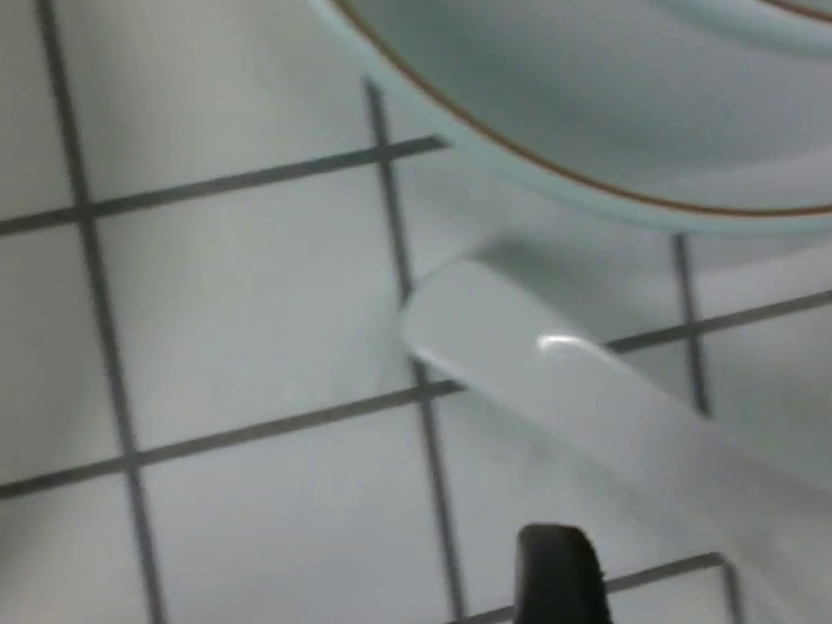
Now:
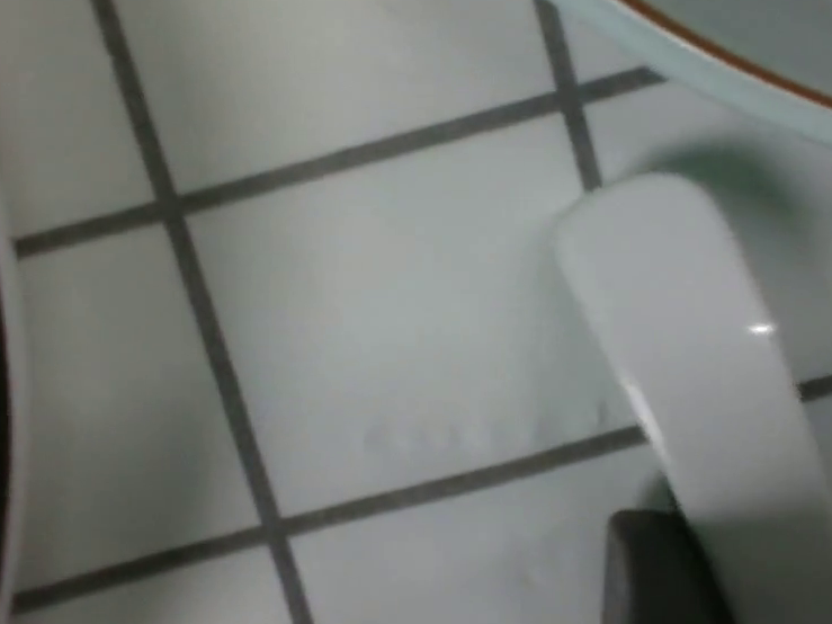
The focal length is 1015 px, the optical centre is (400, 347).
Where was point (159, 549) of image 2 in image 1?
[35, 484]
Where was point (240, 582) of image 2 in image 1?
[95, 501]
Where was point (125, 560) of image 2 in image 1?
[9, 492]
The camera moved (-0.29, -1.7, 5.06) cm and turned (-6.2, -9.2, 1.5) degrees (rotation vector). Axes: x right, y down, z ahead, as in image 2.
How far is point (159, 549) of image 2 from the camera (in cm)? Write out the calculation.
Same point in image 1: (35, 484)
Lens distortion: small
With the camera's turn undone = (35, 484) rotated by (6.2, 9.2, -1.5) degrees = (215, 377)
Disparity in y = 377 − 549 = -172 px
Pixels from centre = 377 − 347 = 30 px
Depth = (focal length × move down − pixels from centre × move ahead) ÷ disparity = (1015 × (-1.7) − 30 × 5.06) ÷ (-172) = (-1725.5 − 151.8) ÷ (-172) = -1877.3 ÷ (-172) = 10.9 cm
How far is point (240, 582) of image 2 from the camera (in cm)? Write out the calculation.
Same point in image 1: (95, 501)
Lens distortion: small
With the camera's turn undone = (95, 501) rotated by (6.2, 9.2, -1.5) degrees = (271, 392)
Disparity in y = 392 − 582 = -190 px
Pixels from centre = 392 − 347 = 45 px
Depth = (focal length × move down − pixels from centre × move ahead) ÷ disparity = (1015 × (-1.7) − 45 × 5.06) ÷ (-190) = (-1725.5 − 227.7) ÷ (-190) = -1953.2 ÷ (-190) = 10.3 cm
